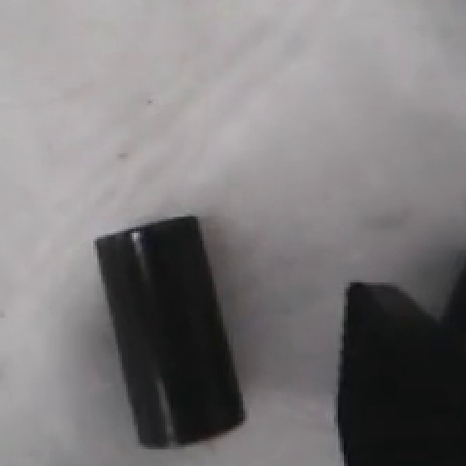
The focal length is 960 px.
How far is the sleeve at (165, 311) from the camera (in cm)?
14.5
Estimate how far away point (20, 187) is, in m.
0.169
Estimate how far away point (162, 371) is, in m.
0.148
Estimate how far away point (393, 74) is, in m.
0.168
